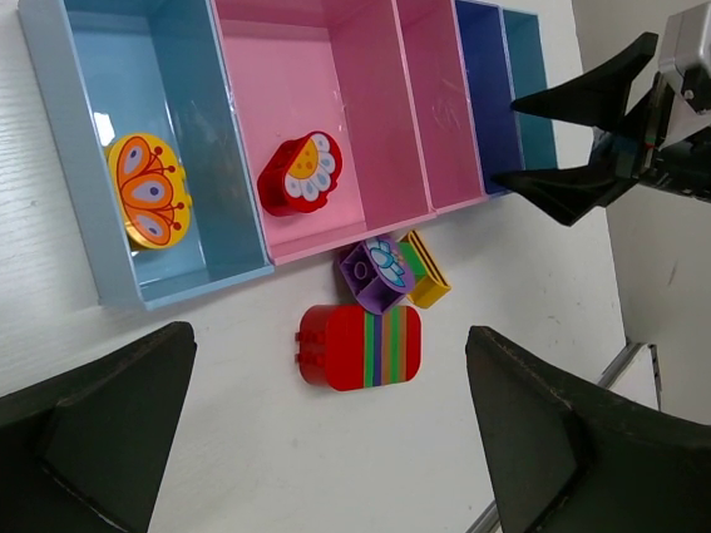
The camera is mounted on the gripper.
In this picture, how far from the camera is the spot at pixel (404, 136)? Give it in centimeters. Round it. 37
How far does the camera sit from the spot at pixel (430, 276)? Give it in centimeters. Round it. 40
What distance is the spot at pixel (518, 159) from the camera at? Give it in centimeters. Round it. 47
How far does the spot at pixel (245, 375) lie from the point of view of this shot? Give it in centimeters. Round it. 34
